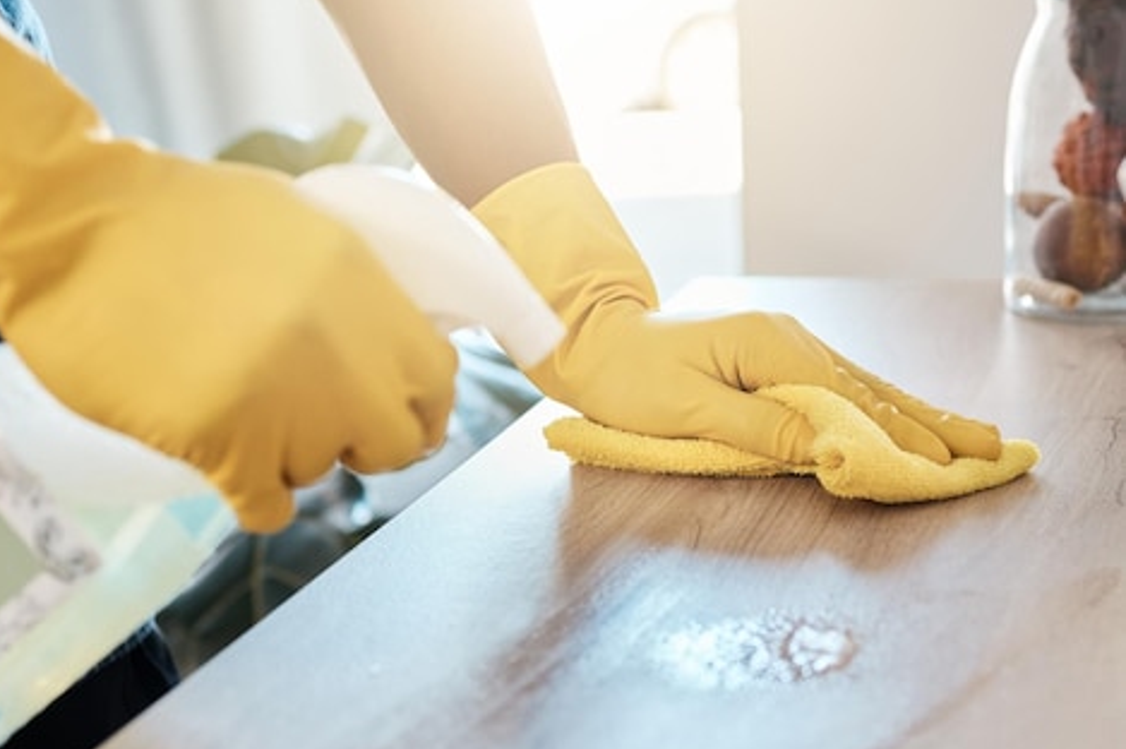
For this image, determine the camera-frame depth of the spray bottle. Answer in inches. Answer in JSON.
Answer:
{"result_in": 33.6}
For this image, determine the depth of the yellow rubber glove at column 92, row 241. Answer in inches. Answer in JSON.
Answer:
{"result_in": 32.7}
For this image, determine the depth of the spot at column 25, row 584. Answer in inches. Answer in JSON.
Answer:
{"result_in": 33.5}
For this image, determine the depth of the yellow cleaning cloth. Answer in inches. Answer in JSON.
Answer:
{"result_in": 42.2}
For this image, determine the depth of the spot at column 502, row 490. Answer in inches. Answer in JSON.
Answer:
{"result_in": 44.8}
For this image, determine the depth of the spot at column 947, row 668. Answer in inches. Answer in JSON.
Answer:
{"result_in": 36.1}
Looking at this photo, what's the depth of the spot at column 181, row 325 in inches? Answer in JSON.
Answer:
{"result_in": 32.2}
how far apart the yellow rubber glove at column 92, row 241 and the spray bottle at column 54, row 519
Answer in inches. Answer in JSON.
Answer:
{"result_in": 3.5}
